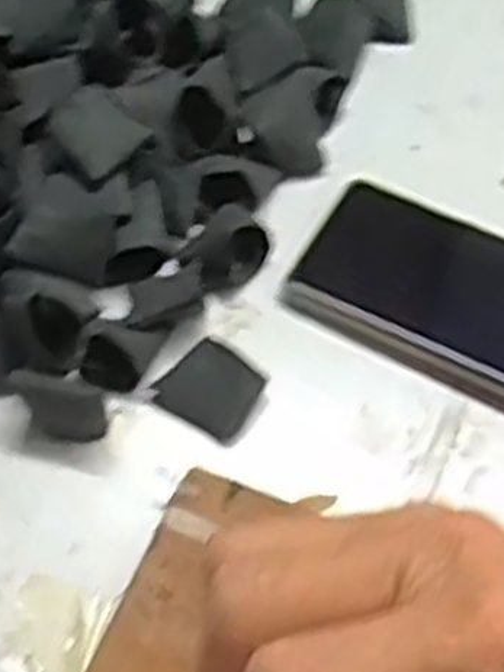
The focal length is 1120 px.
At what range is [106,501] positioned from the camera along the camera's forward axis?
0.48 m

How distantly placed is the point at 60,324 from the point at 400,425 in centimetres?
15.6

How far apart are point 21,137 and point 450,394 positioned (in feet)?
0.76

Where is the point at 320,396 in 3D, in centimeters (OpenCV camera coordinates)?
(3.1, 2.8, 50.3)

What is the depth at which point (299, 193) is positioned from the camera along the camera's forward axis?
557mm

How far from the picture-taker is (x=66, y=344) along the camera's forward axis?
47.7 centimetres

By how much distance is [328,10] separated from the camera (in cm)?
60.0

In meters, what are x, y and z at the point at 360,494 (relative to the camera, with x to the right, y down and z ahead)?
(0.047, 0.069, 0.481)

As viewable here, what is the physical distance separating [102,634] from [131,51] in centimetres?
28.9

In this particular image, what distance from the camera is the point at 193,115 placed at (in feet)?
1.80

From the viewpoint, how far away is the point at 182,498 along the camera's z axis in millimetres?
462

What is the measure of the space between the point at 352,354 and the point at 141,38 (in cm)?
19.0

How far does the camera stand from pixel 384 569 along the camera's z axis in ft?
0.64

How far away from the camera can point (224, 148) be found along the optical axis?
56.3cm

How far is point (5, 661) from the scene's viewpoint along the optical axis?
1.411 feet

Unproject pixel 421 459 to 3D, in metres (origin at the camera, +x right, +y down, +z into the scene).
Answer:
(0.074, 0.054, 0.489)

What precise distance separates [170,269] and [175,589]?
0.17m

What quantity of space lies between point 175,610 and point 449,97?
313 mm
